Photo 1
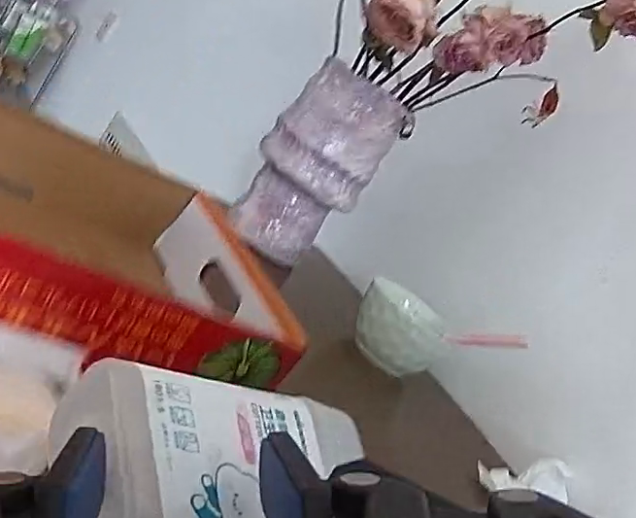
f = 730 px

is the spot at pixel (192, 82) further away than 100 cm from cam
yep

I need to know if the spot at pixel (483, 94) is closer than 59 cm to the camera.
nope

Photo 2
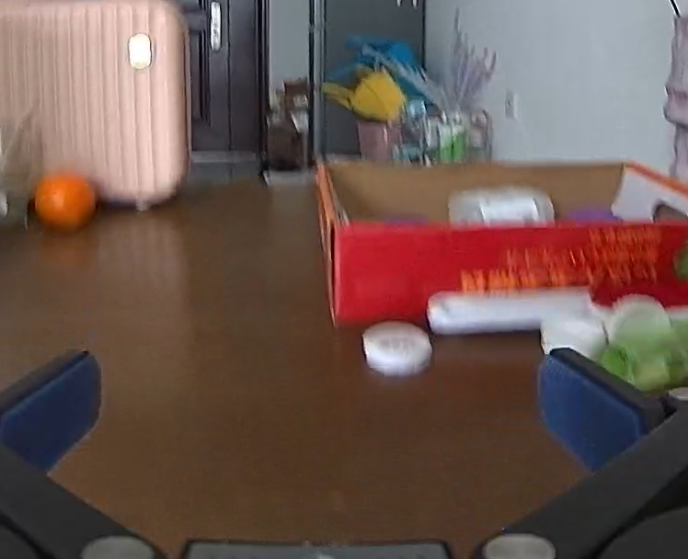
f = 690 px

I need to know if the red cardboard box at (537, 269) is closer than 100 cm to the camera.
yep

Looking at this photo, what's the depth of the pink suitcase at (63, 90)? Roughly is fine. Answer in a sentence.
The camera is separated from the pink suitcase at (63, 90) by 68 cm.

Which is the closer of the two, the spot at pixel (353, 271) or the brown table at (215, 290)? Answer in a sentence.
Measured from the camera, the closer of the spot at pixel (353, 271) and the brown table at (215, 290) is the spot at pixel (353, 271).

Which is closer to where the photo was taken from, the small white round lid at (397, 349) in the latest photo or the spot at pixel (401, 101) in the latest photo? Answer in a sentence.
For the small white round lid at (397, 349) in the latest photo versus the spot at pixel (401, 101) in the latest photo, closer to the camera is the small white round lid at (397, 349) in the latest photo.

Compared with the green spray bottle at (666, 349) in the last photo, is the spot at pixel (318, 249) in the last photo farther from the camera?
yep

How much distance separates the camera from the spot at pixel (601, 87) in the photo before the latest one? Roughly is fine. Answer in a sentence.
The image puts the spot at pixel (601, 87) in the photo before the latest one at a depth of 85 cm.

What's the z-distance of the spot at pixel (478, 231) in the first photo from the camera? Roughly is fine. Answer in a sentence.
The camera sees the spot at pixel (478, 231) in the first photo at a depth of 92 cm.

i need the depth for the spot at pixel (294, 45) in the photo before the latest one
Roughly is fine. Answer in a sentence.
The camera sees the spot at pixel (294, 45) in the photo before the latest one at a depth of 133 cm.

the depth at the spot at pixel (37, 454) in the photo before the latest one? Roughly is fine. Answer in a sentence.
Along the camera's viewing axis, the spot at pixel (37, 454) in the photo before the latest one is 28 cm out.

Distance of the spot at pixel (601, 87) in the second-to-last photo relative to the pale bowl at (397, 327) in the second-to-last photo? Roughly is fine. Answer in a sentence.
The 3D distance between the pale bowl at (397, 327) in the second-to-last photo and the spot at pixel (601, 87) in the second-to-last photo comes to 41 cm.

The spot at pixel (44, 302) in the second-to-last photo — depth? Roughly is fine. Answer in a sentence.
The spot at pixel (44, 302) in the second-to-last photo appears at a camera distance of 36 cm.

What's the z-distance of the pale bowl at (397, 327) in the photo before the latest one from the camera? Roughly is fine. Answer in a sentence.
The distance between the lens and the pale bowl at (397, 327) in the photo before the latest one is 75 cm.

